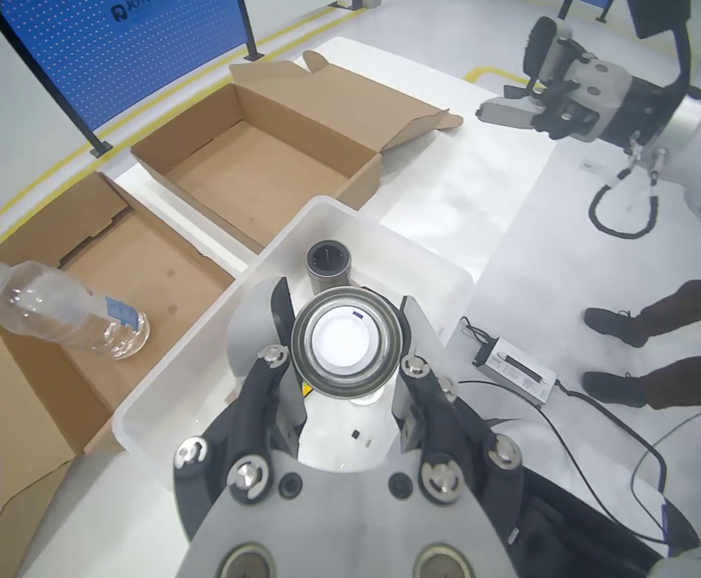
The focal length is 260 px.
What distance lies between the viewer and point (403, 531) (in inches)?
2.01

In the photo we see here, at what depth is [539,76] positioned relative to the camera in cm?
26.3

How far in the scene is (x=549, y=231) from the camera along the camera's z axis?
50.65 inches

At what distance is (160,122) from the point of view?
1795 millimetres

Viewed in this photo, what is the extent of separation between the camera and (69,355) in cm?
31.5

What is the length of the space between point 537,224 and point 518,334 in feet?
2.104

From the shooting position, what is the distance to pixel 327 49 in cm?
60.9

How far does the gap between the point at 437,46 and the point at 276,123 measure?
105.48 inches

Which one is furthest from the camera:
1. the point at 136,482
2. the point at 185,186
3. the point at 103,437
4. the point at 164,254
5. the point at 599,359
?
the point at 599,359

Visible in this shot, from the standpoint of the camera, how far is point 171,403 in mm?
264

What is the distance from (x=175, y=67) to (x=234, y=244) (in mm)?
2421

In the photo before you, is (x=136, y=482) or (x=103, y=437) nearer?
(x=103, y=437)

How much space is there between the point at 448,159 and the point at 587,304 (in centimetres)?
114.5

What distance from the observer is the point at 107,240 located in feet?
1.255

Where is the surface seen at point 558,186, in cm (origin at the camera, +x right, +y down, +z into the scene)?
(120.6, -64.5, 141.5)

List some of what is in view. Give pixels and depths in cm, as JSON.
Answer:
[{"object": "round silver metal bearing", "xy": [346, 341], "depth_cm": 10.9}, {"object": "black cylindrical sleeve", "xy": [326, 264], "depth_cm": 30.6}]

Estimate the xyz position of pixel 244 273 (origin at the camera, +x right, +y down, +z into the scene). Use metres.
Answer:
(-0.100, -0.026, 0.260)

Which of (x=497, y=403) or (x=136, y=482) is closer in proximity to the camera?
(x=136, y=482)
